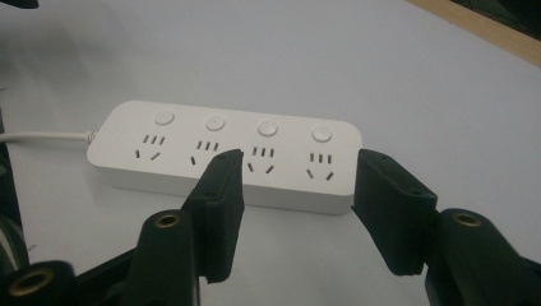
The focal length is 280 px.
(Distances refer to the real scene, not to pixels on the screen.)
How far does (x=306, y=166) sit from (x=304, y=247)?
0.191ft

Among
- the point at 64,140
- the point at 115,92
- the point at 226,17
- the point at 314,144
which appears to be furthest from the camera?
the point at 226,17

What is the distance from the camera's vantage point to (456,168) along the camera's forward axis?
0.785 feet

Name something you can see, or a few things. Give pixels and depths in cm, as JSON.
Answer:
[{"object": "strip", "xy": [232, 140], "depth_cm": 21.3}]

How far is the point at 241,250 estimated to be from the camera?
0.642 feet

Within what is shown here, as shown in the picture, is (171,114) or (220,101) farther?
(220,101)

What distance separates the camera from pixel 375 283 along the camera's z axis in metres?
0.184

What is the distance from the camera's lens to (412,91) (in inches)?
11.65

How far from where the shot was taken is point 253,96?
0.944 ft

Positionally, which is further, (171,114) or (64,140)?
(64,140)

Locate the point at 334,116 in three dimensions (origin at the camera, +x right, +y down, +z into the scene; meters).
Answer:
(0.064, -0.035, 0.272)

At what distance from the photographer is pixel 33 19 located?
1.210 feet

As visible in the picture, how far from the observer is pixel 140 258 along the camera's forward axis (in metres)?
0.057

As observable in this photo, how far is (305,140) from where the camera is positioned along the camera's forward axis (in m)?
0.213

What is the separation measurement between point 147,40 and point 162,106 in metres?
0.164

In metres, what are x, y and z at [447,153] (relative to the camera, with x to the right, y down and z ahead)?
(0.160, 0.001, 0.249)

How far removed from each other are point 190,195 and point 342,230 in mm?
158
